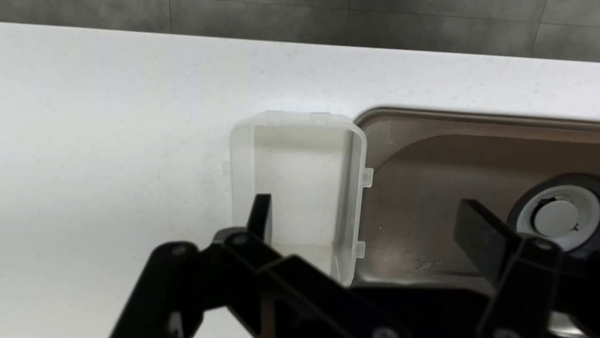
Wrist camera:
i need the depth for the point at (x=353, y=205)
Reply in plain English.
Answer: About 13.6 in.
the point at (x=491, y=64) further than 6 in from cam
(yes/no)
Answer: yes
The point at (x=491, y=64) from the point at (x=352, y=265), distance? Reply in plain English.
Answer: Just about 9.6 in.
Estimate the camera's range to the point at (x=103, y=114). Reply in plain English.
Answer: It's roughly 15.2 in from the lens.
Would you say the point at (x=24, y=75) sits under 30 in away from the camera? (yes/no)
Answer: yes
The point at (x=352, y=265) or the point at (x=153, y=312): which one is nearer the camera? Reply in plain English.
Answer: The point at (x=153, y=312) is the nearer one.
